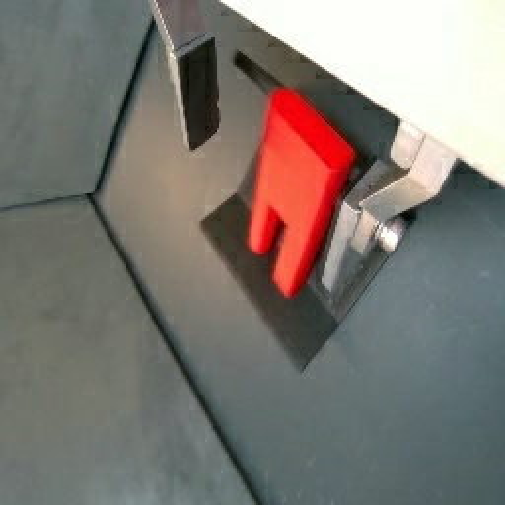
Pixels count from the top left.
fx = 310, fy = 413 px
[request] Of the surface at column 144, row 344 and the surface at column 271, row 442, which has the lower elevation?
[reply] It's the surface at column 271, row 442.
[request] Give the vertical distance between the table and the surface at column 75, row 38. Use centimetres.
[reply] Its height is 4.7 centimeters.
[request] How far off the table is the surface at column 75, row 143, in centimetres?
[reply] Its height is 2.9 centimeters.
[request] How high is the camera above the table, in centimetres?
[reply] The camera is at 23.1 centimeters.
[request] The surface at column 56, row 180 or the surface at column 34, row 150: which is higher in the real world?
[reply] The surface at column 34, row 150 is higher.
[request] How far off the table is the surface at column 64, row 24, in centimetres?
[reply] Its height is 5.6 centimeters.
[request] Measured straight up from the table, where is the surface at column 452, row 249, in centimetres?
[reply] Its height is 0.0 centimeters.
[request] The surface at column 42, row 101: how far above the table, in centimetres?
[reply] Its height is 5.8 centimeters.
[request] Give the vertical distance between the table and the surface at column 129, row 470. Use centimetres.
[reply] It's 6.4 centimeters up.
